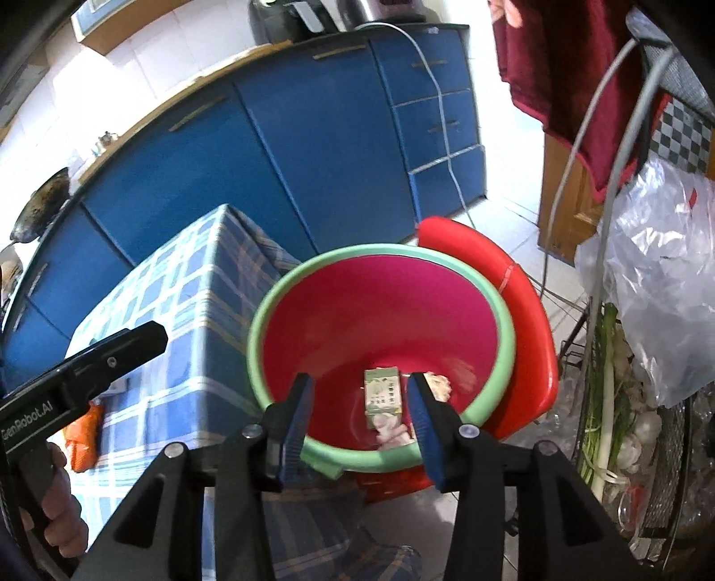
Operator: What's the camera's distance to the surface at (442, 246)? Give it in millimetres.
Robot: 318 mm
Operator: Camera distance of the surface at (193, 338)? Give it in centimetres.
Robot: 21.5 cm
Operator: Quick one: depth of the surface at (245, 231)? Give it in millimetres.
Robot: 414 mm
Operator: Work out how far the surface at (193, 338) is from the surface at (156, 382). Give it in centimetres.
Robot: 6.0 cm
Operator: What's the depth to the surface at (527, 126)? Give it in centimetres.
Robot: 63.7 cm
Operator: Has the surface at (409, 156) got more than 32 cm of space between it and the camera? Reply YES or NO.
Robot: YES
